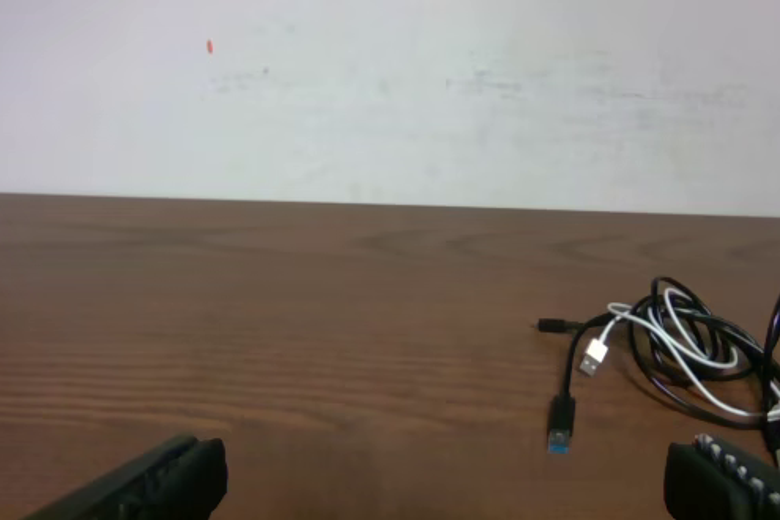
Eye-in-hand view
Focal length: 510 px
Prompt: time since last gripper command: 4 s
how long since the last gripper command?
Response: 4 s

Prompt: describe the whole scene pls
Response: A dark brown wood-grain surface runs up to a pale, scuffed wall with a small red mark on it. A loose bundle of black and white cables lies on the right, with some of its plugs pointing left and down. Dark gripper fingers show at the bottom left and bottom right corners, and the rest of the surface is bare.

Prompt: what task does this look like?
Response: Unclear, possibly picking up or sorting cables

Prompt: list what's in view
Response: A wooden surface, a tangle of black and white cables with plugs, a pale wall and two dark gripper fingers.

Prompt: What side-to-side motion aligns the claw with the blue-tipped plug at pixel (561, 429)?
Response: 0.07 meters right

